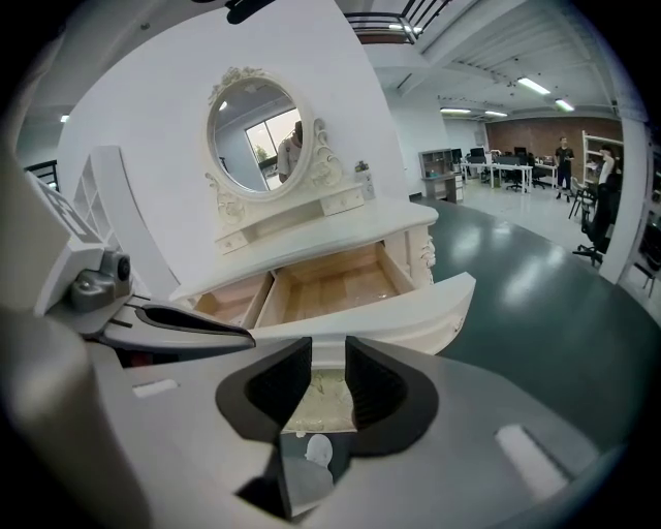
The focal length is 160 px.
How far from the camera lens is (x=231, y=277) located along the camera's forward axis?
41.7 cm

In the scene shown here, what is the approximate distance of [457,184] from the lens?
2788 mm

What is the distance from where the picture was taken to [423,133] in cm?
265.4

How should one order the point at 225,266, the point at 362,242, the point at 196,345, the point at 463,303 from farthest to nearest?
the point at 225,266, the point at 362,242, the point at 463,303, the point at 196,345

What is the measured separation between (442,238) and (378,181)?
4.911 feet

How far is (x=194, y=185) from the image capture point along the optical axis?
0.62m

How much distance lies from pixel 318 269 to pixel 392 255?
231 mm

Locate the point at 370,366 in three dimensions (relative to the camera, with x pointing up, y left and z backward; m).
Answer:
(-0.057, -0.023, -0.074)

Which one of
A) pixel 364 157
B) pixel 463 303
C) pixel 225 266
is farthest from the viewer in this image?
pixel 364 157

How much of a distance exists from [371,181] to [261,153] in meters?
4.18

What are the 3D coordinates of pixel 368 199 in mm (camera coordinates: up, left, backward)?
(282, -182, -669)

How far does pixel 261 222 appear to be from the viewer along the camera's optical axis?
28.61 inches

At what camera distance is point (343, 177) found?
656 millimetres

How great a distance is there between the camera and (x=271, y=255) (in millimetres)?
427

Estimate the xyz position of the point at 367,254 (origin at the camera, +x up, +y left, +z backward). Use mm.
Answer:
(22, -118, -464)

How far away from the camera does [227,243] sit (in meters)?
0.66

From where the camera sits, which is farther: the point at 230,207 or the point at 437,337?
the point at 230,207

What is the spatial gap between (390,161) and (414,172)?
341.2 cm

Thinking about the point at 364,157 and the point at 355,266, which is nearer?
the point at 355,266

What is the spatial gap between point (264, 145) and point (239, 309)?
444.4 cm

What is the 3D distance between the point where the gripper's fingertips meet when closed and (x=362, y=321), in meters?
0.11

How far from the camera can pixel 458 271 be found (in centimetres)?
113.7

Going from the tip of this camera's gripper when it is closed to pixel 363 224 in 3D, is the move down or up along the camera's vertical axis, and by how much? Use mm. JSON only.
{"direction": "up", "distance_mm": 155}

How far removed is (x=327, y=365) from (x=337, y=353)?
0.04 m

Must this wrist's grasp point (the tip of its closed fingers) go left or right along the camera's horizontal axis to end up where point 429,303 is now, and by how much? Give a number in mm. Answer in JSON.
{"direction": "right", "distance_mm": 142}

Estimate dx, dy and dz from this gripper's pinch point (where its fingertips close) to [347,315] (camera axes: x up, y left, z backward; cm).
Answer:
(-2.4, -3.4, -10.7)

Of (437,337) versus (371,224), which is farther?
(371,224)
